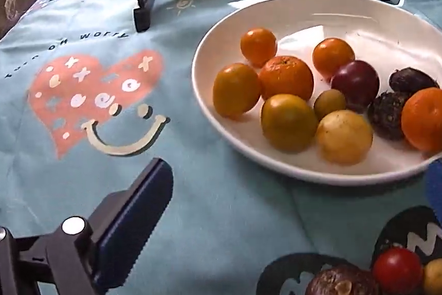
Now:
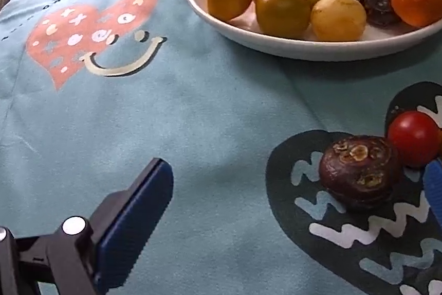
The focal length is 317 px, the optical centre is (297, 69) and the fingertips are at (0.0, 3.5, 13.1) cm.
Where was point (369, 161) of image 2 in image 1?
out of view
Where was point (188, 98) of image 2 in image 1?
[188, 197]
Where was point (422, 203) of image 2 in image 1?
out of view
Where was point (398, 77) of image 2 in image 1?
[394, 199]
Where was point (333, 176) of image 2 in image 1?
out of view
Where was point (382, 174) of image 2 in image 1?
out of view
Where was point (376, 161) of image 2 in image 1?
out of view
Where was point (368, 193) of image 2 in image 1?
out of view
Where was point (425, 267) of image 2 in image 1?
out of view
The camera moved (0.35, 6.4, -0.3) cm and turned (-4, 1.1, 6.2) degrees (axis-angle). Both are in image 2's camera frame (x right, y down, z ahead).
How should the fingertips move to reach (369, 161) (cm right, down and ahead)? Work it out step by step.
Match in image 1: out of view, so can't triangulate
Depth by eye ≈ 14.7 cm
Right of the camera ≈ 3.5 cm
Down from the camera ≈ 4.4 cm
Offset = (right, down, depth) - fingertips = (3.5, 4.4, 14.7) - (0.0, 3.5, 13.1) = (3.5, 0.9, 1.6) cm
Between the fingers? maybe
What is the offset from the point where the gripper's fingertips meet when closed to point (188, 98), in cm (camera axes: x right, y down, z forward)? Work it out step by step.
Match in image 1: (188, 197)
Lens distortion: too large to triangulate
Depth by eye ≈ 20.6 cm
Right of the camera ≈ -7.5 cm
Down from the camera ≈ 1.9 cm
Offset = (right, down, depth) - fingertips = (-7.5, 1.9, 20.6) - (0.0, 3.5, 13.1) = (-7.5, -1.6, 7.5) cm
Between the fingers? no
